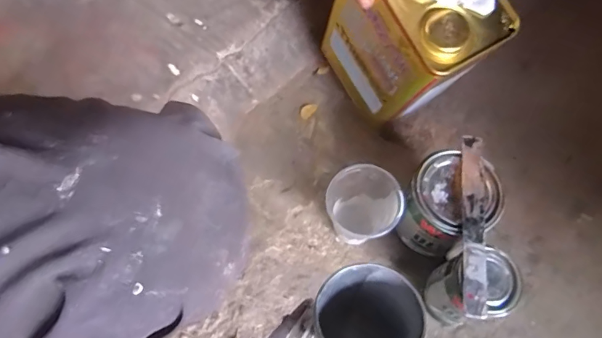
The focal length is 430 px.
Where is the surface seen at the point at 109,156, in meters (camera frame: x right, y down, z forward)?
(-0.086, -0.006, 0.196)

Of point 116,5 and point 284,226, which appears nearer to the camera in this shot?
point 284,226

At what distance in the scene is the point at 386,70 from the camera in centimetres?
49.2

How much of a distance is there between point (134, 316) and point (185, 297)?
2.3cm

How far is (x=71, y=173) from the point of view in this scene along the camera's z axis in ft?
0.63

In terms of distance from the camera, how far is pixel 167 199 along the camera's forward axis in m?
0.20

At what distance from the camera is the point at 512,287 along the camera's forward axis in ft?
1.49

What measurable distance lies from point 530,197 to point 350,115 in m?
0.29

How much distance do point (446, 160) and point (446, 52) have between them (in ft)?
0.47

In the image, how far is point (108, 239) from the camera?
0.606 ft

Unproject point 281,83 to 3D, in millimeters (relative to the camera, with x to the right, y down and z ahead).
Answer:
(-32, -138, 699)

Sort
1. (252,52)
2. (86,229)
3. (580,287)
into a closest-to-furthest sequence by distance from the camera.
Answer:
(86,229), (580,287), (252,52)

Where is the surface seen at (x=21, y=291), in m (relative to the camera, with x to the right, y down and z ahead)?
(-0.121, 0.053, 0.189)

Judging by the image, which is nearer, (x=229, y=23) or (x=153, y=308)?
(x=153, y=308)

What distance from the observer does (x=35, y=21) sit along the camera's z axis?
671 millimetres

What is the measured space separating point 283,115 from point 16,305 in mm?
518

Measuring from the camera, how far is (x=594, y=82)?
2.335ft

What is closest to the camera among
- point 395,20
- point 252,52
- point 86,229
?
point 86,229

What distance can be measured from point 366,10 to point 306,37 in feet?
0.88

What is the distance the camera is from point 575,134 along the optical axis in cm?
68.1

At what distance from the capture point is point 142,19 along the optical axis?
2.236 ft

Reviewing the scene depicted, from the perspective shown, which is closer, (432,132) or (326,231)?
(326,231)

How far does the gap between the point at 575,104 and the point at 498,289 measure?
0.41m
